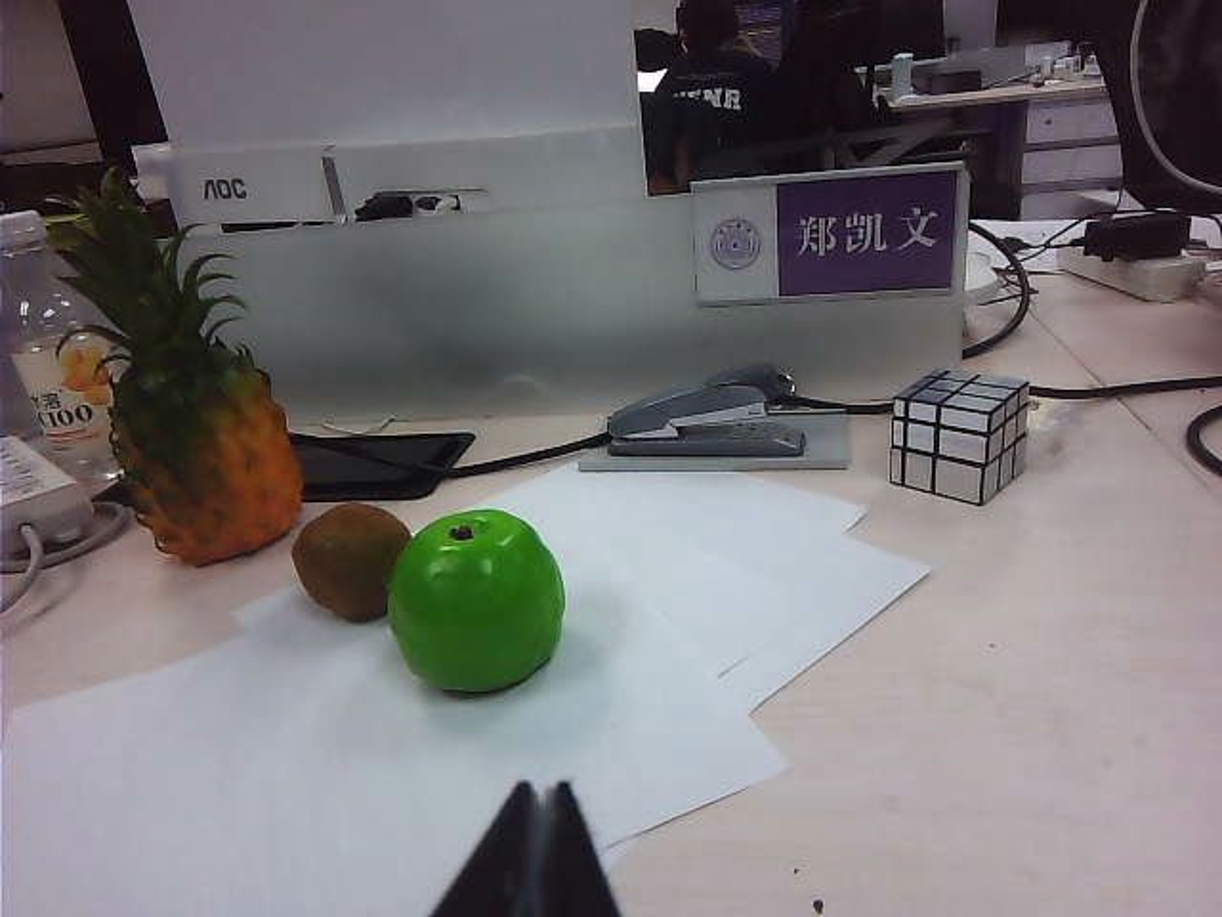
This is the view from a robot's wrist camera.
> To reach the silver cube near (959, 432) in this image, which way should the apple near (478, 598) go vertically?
up
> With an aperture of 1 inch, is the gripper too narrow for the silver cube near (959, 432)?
yes
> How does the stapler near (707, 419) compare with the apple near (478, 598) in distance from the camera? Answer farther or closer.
farther
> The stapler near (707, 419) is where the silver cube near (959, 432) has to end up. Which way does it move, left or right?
left
